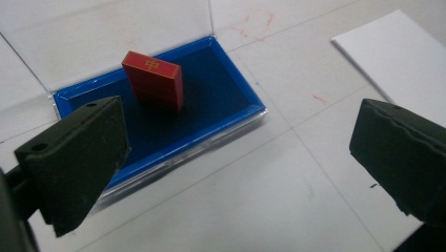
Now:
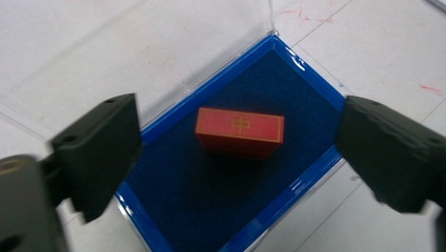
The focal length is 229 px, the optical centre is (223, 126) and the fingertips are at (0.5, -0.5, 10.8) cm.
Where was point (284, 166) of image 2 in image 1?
[192, 122]
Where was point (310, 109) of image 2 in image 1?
[223, 89]
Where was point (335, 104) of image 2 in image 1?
[243, 91]
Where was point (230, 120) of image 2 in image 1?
[145, 60]
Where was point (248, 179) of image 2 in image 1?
[163, 125]
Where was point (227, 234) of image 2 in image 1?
[136, 158]
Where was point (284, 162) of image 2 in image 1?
[192, 119]
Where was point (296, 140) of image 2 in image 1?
[206, 106]
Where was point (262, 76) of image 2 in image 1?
[196, 61]
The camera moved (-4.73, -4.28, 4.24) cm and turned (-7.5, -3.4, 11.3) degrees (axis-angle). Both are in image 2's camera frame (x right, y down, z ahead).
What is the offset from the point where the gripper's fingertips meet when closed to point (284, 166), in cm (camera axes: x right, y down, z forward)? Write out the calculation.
Same point in image 1: (192, 122)
Lens distortion: small
Corrected for the turn = (192, 122) rotated by (7.5, 3.4, -11.3) degrees = (202, 97)
Parallax in x = 202 - 284 = -82 px
Pixels from centre = 202 - 223 = -21 px
Depth = (focal length · move right - pixels from centre · move ahead) / parallax = (229 · (-4.73) - (-21) · 4.24) / (-82) = (-1083.17 - (-89.04)) / (-82) = -994.13 / (-82) = 12.1 cm
Right of the camera = (x - centre x) · depth / focal length = (284 - 223) · 12.1 / 229 = 3.2 cm
Down from the camera = (y - centre y) · depth / focal length = (166 - 126) · 12.1 / 229 = 2.1 cm
From the fingertips = (right, down, depth) - fingertips = (3.2, 2.1, 12.1) - (0.5, -0.5, 10.8) = (2.7, 2.6, 1.3) cm
Between the fingers? no
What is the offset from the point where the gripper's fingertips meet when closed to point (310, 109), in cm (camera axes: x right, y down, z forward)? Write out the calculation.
Same point in image 1: (223, 89)
Lens distortion: small
Corrected for the turn = (223, 89) rotated by (7.5, 3.4, -11.3) degrees = (226, 57)
Parallax in x = 226 - 310 = -84 px
Pixels from centre = 226 - 223 = 3 px
Depth = (focal length · move right - pixels from centre · move ahead) / parallax = (229 · (-4.73) - 3 · 4.24) / (-84) = (-1083.17 - 12.72) / (-84) = -1095.89 / (-84) = 13.0 cm
Right of the camera = (x - centre x) · depth / focal length = (310 - 223) · 13.0 / 229 = 4.9 cm
Down from the camera = (y - centre y) · depth / focal length = (109 - 126) · 13.0 / 229 = -1.0 cm
From the fingertips = (right, down, depth) - fingertips = (4.9, -1.0, 13.0) - (0.5, -0.5, 10.8) = (4.4, -0.5, 2.2) cm
Between the fingers? no
